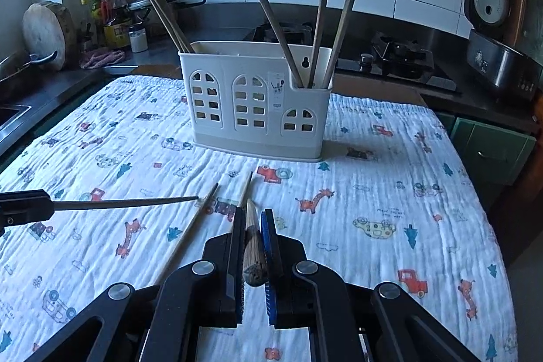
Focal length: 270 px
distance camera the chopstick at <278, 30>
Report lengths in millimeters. About 235 millimetres.
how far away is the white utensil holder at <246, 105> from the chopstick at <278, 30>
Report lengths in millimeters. About 118 millimetres.
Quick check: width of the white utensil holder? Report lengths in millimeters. About 185 millimetres.
